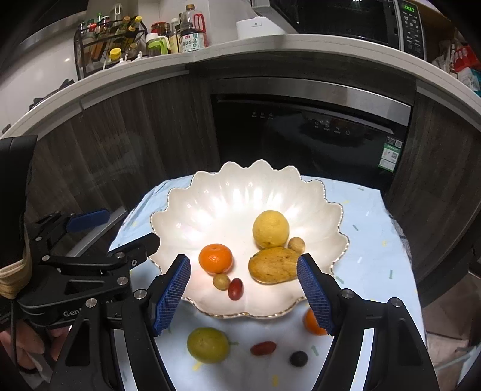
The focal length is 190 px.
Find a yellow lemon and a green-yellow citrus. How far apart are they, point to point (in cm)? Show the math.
Yellow lemon: pixel (271, 229), depth ≈ 24.5 cm
Green-yellow citrus: pixel (207, 345), depth ≈ 15.2 cm
Difference across the image ≈ 13.6 cm
Depth difference = 24.5 - 15.2 = 9.3 cm
Straight-line distance = √(difference across the image² + depth difference²) = √(13.6² + 9.3²) = 16.5 cm
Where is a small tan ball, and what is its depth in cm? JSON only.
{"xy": [296, 244], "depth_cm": 25.2}
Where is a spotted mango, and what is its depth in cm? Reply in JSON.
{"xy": [273, 264], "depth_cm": 22.0}
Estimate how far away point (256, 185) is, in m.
0.349
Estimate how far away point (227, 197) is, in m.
0.347
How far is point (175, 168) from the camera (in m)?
0.599
